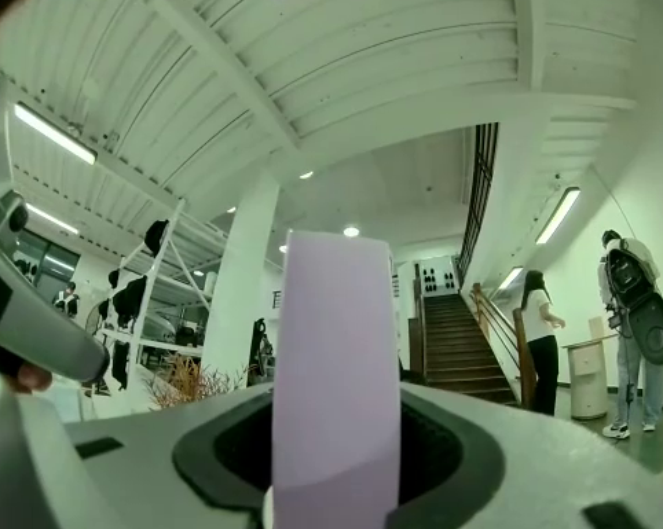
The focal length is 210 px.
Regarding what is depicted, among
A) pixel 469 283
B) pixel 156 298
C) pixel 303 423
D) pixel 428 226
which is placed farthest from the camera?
pixel 428 226

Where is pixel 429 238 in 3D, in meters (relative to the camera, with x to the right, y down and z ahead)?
(3.319, -0.918, 6.652)

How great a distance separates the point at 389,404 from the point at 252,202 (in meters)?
1.849

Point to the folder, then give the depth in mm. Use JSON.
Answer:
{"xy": [336, 377], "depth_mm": 65}

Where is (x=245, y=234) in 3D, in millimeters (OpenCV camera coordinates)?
(-664, -241, 1541)

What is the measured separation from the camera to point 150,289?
1003 mm

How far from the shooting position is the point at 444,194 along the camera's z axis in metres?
5.986

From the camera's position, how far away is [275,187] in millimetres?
1923

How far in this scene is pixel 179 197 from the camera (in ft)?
8.011

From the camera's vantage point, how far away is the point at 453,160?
4.970m

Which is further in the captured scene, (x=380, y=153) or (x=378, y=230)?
(x=378, y=230)

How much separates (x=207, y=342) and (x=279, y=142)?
1.689 m

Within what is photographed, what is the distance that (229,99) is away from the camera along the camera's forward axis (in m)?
1.413

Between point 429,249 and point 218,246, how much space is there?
7136 millimetres

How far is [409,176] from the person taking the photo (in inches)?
218.48

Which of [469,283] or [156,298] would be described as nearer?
[156,298]

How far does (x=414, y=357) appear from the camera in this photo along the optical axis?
7.389 feet

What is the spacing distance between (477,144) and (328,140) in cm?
258.0
